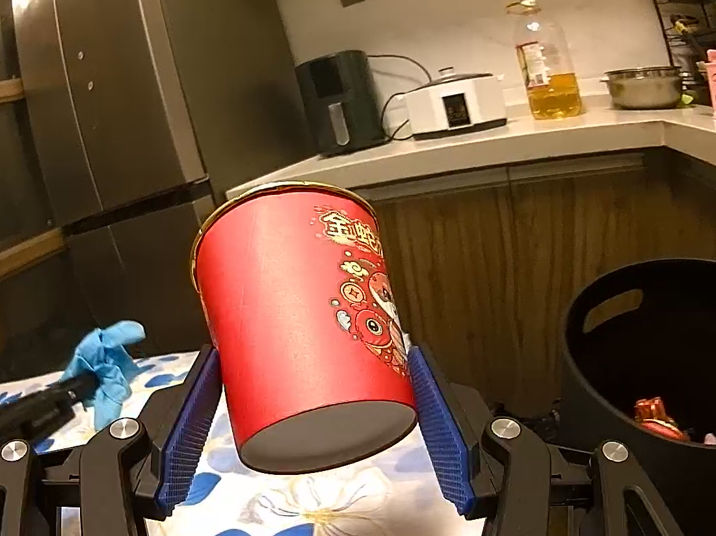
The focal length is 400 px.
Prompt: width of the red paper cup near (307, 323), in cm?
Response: 5.6cm

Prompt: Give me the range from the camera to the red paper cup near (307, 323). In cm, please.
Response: 10.4cm

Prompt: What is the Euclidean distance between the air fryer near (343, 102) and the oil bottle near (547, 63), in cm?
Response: 58.6cm

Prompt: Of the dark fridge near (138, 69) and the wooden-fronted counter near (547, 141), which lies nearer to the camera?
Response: The wooden-fronted counter

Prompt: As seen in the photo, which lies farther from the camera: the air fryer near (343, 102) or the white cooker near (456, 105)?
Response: The air fryer

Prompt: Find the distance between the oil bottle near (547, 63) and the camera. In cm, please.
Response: 80.7cm

